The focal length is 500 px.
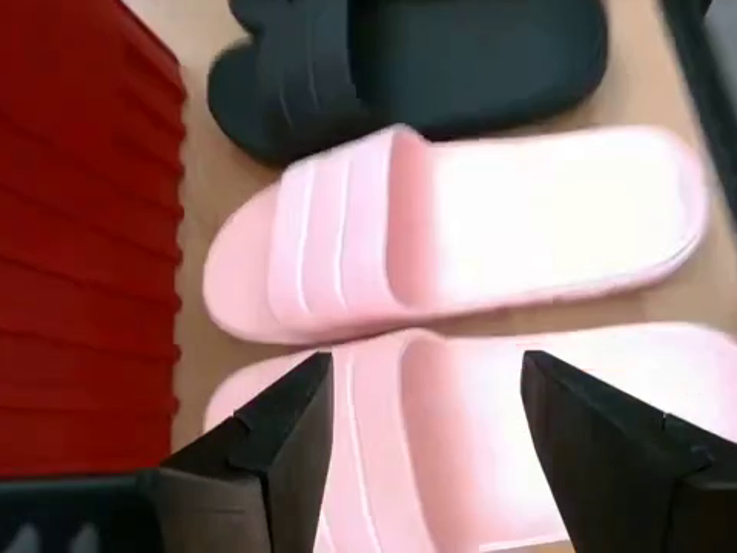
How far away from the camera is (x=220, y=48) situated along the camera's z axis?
38.5cm

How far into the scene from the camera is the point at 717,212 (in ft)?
0.776

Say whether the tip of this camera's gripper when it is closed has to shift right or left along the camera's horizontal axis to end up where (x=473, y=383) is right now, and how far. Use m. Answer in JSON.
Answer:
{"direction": "right", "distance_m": 0.034}

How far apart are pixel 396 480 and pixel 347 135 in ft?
0.610

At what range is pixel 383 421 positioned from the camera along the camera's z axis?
203mm

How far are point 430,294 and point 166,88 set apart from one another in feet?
0.816

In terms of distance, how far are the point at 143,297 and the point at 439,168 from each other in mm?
185

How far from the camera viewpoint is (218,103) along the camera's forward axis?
0.336m

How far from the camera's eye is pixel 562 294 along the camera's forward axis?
0.219 meters

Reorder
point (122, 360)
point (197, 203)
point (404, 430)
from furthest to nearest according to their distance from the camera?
point (197, 203) → point (122, 360) → point (404, 430)

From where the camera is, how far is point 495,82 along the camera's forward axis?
26.3 centimetres

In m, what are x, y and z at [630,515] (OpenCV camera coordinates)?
(0.036, 0.033, 0.067)

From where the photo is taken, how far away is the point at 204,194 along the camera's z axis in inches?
13.68

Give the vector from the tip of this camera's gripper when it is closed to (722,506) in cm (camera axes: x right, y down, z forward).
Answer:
(2.4, 0.4, -5.8)

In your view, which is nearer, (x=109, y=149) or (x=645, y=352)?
(x=645, y=352)

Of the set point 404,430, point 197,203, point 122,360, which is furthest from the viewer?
point 197,203

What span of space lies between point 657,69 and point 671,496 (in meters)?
0.273

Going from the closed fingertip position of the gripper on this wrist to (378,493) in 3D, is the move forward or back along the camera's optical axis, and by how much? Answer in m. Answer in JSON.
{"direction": "forward", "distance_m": 0.086}

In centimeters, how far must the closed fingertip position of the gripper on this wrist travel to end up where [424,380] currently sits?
11.1

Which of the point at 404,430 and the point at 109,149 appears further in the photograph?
the point at 109,149

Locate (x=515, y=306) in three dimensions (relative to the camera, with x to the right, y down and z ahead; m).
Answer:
(0.068, 0.014, 0.228)

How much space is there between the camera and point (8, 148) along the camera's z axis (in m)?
0.225

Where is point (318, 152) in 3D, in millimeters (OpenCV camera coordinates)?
(-30, -74, 299)

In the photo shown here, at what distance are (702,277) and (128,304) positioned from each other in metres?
0.297

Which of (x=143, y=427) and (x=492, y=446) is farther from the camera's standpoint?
(x=143, y=427)

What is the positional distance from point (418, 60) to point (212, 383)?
22.4 cm

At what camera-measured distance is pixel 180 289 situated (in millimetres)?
328
